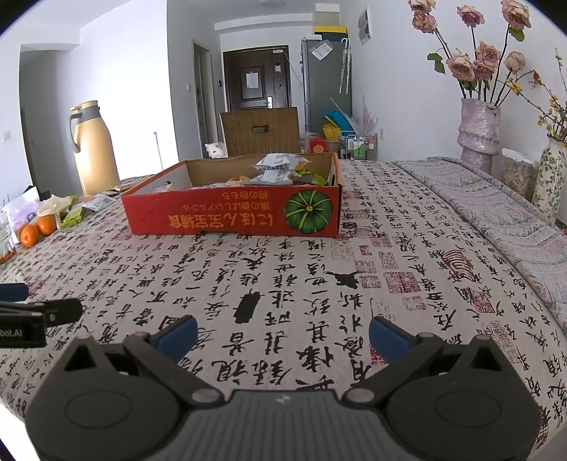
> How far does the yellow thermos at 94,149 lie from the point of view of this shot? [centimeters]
60.3 cm
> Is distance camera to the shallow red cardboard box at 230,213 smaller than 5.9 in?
No
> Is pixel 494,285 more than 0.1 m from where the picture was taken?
Yes
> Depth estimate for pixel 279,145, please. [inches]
49.5 in
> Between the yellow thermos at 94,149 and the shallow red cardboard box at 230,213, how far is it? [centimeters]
63.8 cm
